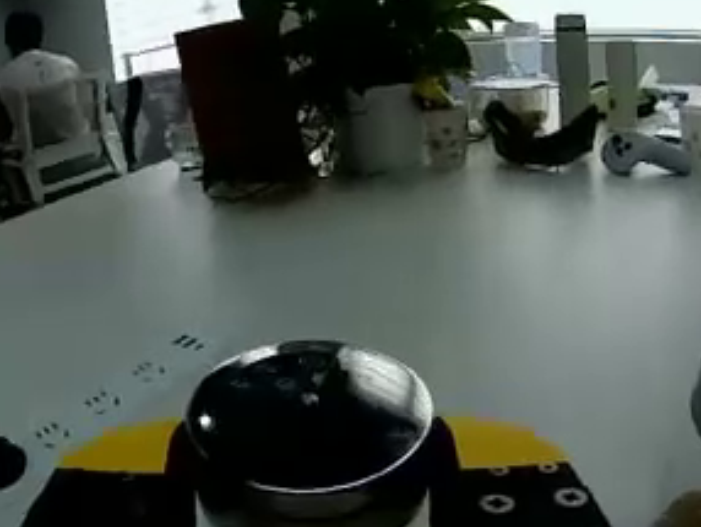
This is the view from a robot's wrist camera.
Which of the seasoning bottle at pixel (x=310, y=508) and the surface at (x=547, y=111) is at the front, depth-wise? the seasoning bottle at pixel (x=310, y=508)
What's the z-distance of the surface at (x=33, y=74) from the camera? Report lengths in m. 1.939 m
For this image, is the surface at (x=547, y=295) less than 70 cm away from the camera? yes
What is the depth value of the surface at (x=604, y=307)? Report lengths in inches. 13.6 in
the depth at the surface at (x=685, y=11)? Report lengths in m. 1.617 m
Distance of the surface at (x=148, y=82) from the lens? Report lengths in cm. 174.1 cm
